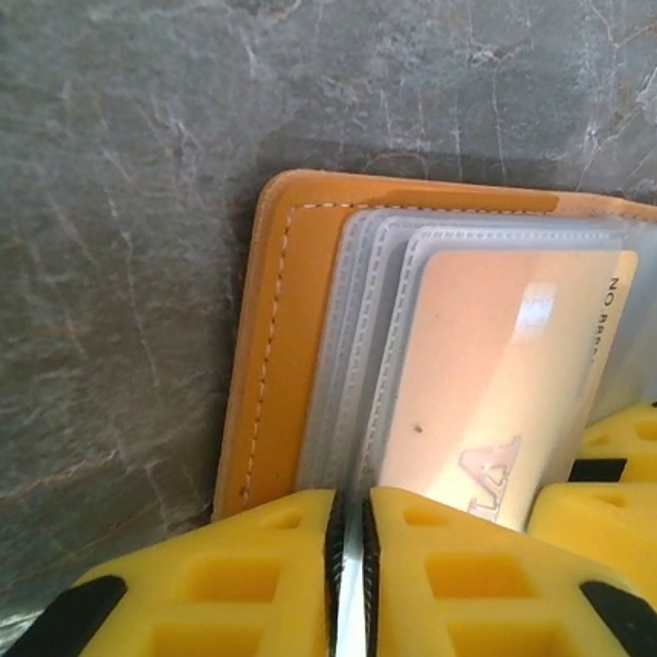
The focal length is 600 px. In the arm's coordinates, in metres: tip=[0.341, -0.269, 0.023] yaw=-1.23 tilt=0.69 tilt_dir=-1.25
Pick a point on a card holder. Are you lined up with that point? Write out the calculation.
Card holder: at (274, 352)
Going straight down, the gripper lands at: (313, 479)
Error right in the image ≈ -0.009 m
Error up in the image ≈ 0.032 m
Image right, in the arm's axes = (cos(yaw), sin(yaw)) = (cos(-1.23), sin(-1.23)) = (0.334, -0.942)
Image up, in the arm's axes = (-sin(yaw), cos(yaw)) = (0.942, 0.334)
Move = error right × image right + error up × image up = -0.009 × (0.334, -0.942) + 0.032 × (0.942, 0.334) = (0.027, 0.019) m
Target = tip + move = (0.341, -0.269) + (0.027, 0.019) = (0.368, -0.250) m
Distance to move = √(0.027² + 0.019²) = 0.033 m
Lined up (within 0.02 m)? 0.033 ≥ 0.02, so no
